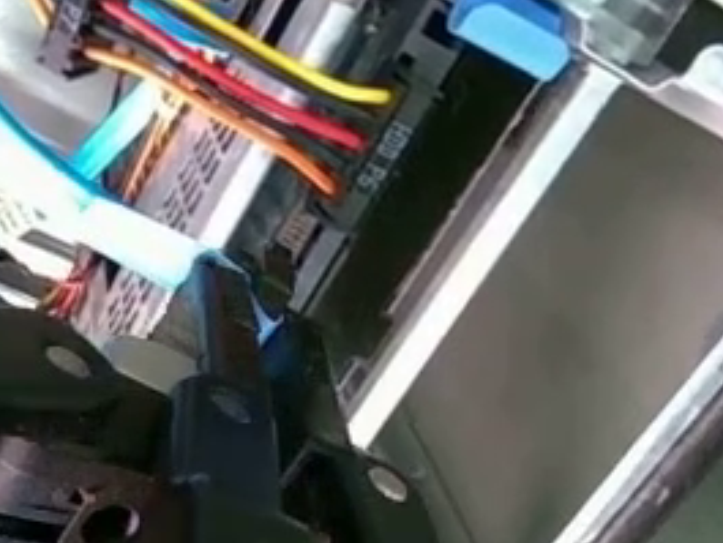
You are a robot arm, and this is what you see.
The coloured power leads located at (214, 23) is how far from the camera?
~15.7 cm

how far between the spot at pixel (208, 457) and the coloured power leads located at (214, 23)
~7.4 cm

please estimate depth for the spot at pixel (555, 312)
~26.6 cm

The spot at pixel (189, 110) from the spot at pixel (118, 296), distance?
~4.3 cm

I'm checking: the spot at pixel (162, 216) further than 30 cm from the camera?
no

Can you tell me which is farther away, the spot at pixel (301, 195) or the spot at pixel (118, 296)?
the spot at pixel (118, 296)

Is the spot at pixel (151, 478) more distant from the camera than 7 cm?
yes

